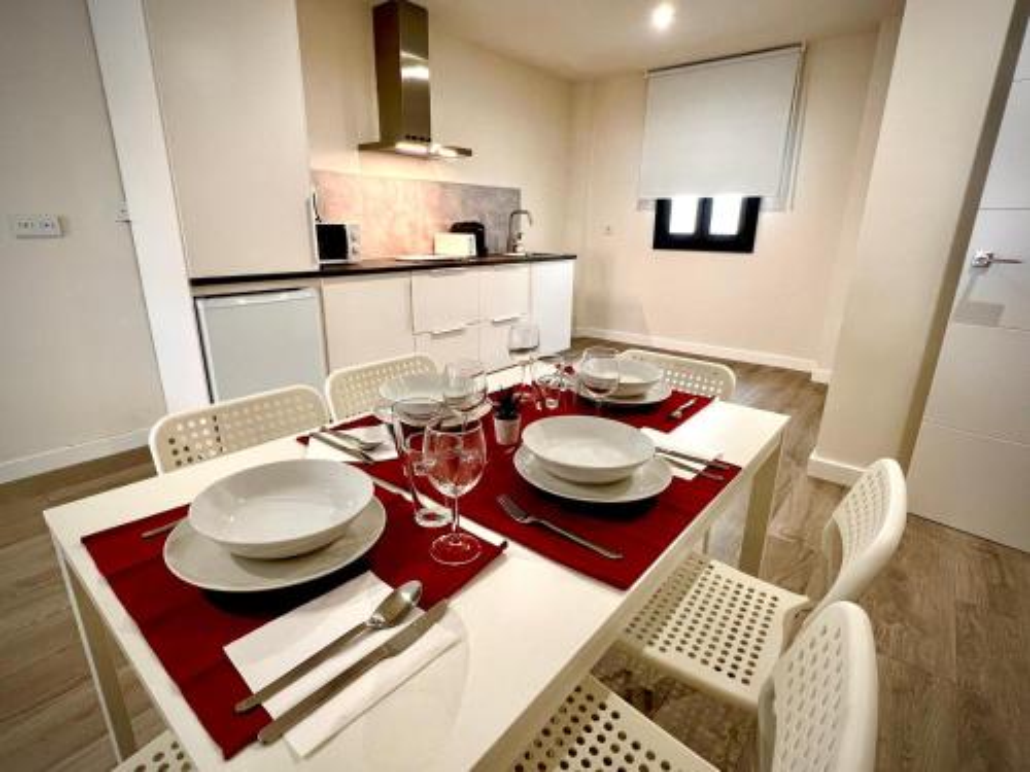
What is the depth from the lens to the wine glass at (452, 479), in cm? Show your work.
Edges: (454, 411), (454, 565)
True size parallel to the image plane ~ 21.7 cm
Size in the image = 565 - 411 = 154 px
Focal length ~ 520 px
Distance from the camera = focal length * true size / size in the image = 520 * 21.7 / 154 = 73.3 cm
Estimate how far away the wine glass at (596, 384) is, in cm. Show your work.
Edges: (598, 346), (598, 414)
True size parallel to the image plane ~ 17.3 cm
Size in the image = 414 - 346 = 68 px
Distance from the camera = focal length * true size / size in the image = 520 * 17.3 / 68 = 132.3 cm
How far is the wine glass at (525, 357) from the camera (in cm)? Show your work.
Edges: (529, 318), (523, 385)
True size parallel to the image plane ~ 17.4 cm
Size in the image = sqrt((529 - 523)**2 + (385 - 318)**2) = 67 px
Distance from the camera = focal length * true size / size in the image = 520 * 17.4 / 67 = 135.0 cm
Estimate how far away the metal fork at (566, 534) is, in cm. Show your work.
Edges: (497, 496), (620, 560)
True size parallel to the image plane ~ 21.2 cm
Size in the image = sqrt((620 - 497)**2 + (560 - 496)**2) = 139 px
Distance from the camera = focal length * true size / size in the image = 520 * 21.2 / 139 = 79.3 cm
